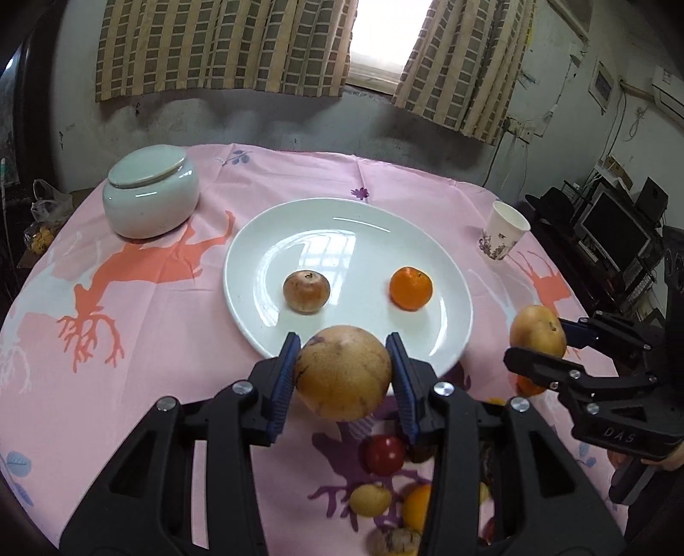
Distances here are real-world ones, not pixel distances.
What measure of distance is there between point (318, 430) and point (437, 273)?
22.4 cm

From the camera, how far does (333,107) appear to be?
2.595 ft

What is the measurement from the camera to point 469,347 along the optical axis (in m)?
0.25

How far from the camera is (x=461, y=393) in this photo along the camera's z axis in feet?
0.23

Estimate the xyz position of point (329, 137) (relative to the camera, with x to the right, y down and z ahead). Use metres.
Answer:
(-0.046, -0.489, 0.872)

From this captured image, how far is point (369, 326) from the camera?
0.801ft

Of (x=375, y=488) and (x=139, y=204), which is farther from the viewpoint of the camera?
(x=139, y=204)

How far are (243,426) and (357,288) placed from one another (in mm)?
218

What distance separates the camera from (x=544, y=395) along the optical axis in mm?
220

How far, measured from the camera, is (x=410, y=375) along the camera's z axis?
0.09 meters

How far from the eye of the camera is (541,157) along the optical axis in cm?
97.2

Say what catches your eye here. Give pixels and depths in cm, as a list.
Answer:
- round tan fruit [343, 371]: 9.2 cm
- white plate [257, 240]: 26.9 cm
- brown fruit [306, 291]: 21.9 cm
- pale green lidded jar [150, 195]: 22.1 cm
- paper cup [502, 231]: 33.6 cm
- orange [411, 288]: 25.1 cm

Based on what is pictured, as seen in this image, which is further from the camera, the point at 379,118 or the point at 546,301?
the point at 379,118

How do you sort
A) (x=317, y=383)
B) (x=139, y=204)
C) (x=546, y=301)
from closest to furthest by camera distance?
1. (x=317, y=383)
2. (x=139, y=204)
3. (x=546, y=301)

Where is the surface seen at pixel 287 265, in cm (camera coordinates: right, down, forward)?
(-5.8, -0.6, 27.3)

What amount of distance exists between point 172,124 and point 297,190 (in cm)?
75.0

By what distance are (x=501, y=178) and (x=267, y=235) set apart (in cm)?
121.8

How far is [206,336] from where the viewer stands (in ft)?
0.65
